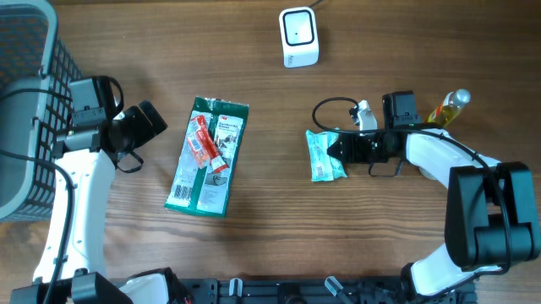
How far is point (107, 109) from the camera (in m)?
0.610
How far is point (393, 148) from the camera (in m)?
0.694
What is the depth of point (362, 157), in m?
0.820
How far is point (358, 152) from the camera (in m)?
0.815
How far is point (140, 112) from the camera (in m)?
0.711
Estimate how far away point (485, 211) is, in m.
0.463
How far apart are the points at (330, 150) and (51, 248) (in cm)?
61.2
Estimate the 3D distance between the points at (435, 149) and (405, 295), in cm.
29.6
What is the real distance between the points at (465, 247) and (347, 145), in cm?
39.6
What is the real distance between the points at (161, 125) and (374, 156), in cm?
43.5
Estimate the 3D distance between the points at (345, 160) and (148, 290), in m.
0.468
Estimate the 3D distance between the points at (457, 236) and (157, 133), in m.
0.532
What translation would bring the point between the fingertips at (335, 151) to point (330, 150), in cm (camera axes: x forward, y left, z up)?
-2.1, 1.3, 0.2
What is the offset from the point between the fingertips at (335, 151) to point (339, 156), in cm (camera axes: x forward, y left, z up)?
-5.1, -0.1, -1.1
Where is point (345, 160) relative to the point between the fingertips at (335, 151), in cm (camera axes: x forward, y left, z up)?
-7.7, -0.9, -1.8
